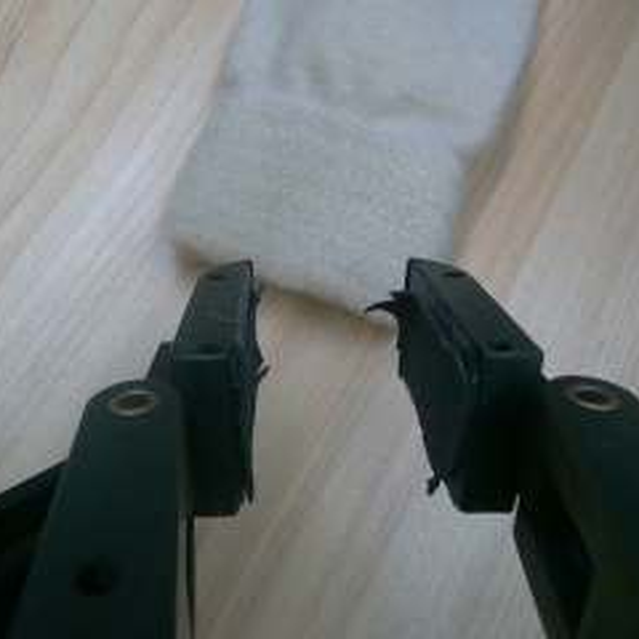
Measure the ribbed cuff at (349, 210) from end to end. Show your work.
Real size ≈ 7.3 cm
Opposite edges: (190, 158), (448, 243)
Size in pixels = √((448 − 190)² + (243 − 158)²) = 272 px
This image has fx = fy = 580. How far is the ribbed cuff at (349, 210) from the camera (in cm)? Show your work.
Depth = focal length × real size ÷ size in pixels = 580 × 7.3 ÷ 272 = 15.6 cm
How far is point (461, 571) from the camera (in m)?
0.137
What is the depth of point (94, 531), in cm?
5.4
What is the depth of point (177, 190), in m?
0.156
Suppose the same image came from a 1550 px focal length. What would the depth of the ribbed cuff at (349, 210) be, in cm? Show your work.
Depth = focal length × real size ÷ size in pixels = 1550 × 7.3 ÷ 272 = 41.6 cm
